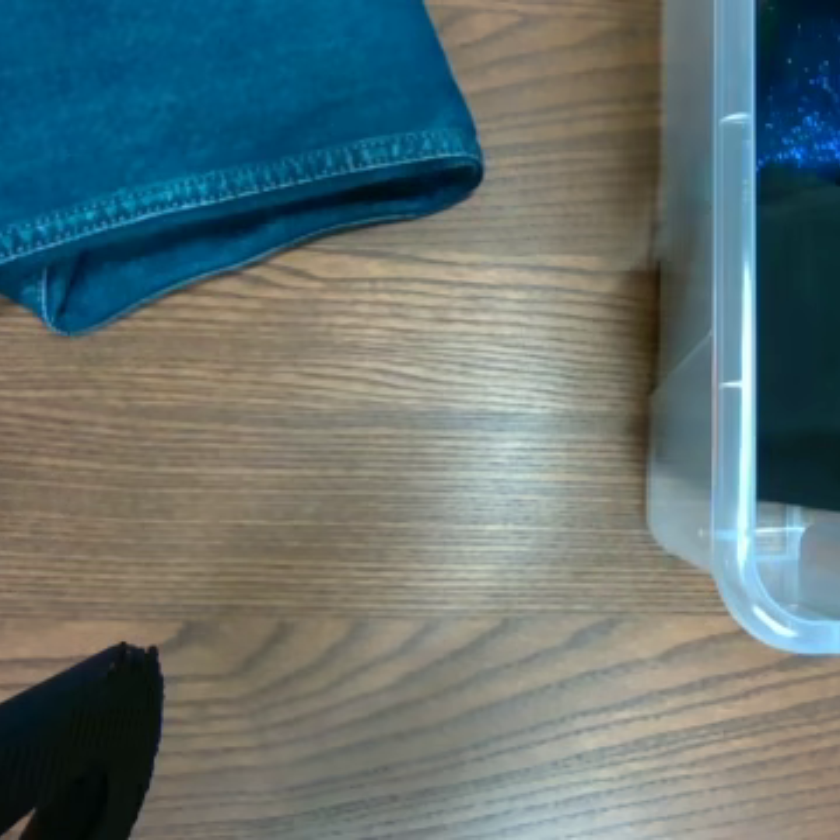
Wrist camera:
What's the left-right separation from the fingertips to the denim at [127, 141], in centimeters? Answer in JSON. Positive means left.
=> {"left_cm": 14.7}
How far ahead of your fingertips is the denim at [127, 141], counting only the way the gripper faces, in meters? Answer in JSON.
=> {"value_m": 0.226}
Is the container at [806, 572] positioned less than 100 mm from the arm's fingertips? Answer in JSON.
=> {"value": false}
